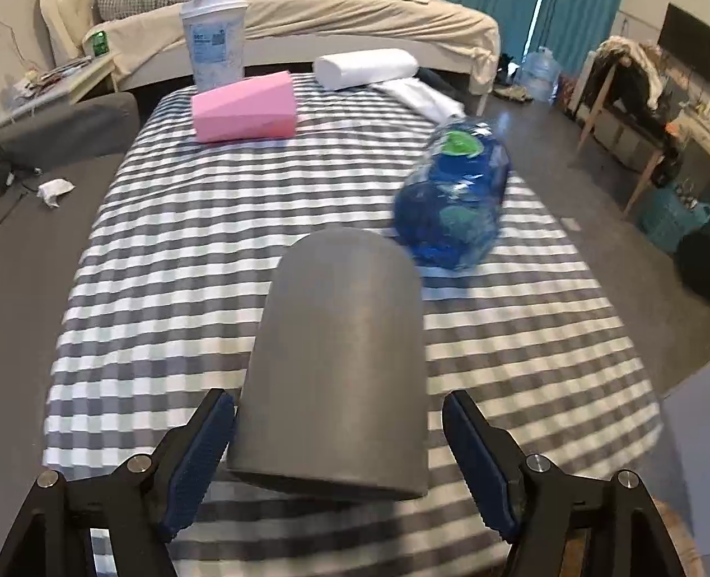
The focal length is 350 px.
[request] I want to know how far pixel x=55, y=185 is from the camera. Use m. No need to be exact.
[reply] Approximately 0.52m
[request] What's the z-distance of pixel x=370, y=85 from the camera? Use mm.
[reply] Approximately 420mm
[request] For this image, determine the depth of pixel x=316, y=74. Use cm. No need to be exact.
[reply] Approximately 41cm
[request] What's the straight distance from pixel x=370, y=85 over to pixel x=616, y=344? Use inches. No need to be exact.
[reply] Approximately 17in
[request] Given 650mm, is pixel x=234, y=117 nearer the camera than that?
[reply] Yes
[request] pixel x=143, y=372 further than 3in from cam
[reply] Yes
